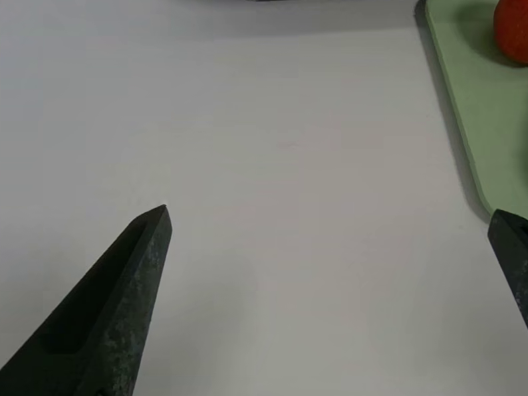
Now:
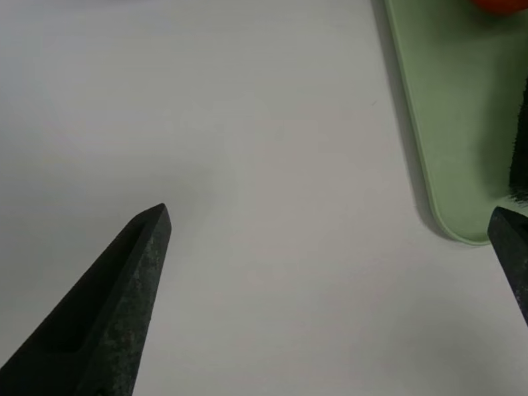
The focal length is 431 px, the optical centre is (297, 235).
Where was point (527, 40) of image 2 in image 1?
out of view
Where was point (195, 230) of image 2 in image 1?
[265, 191]
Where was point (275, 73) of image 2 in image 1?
[347, 89]
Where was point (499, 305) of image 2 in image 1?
out of view
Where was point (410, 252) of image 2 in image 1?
[459, 234]
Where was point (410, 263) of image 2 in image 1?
[459, 243]
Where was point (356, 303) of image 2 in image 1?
[406, 272]
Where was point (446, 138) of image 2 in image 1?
[490, 147]
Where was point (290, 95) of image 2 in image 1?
[358, 104]
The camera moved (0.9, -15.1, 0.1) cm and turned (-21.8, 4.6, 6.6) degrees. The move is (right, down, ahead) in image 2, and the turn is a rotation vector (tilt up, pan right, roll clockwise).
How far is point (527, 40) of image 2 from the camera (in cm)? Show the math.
Match in image 1: out of view, so can't triangulate
Estimated depth: about 32.2 cm
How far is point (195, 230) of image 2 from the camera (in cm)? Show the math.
Match in image 1: (265, 191)
Lens distortion: small
Corrected for the turn = (265, 191) rotated by (21.8, -4.6, -6.6) degrees = (208, 15)
Parallax in y = 15 - 230 = -215 px
Pixels from centre = 15 - 235 = -220 px
Depth = (focal length * move down - pixels from centre * move ahead) / parallax = (431 * (-15.1) - (-220) * 0.1) / (-215) = (-6508.1 - (-22)) / (-215) = -6486.1 / (-215) = 30.2 cm
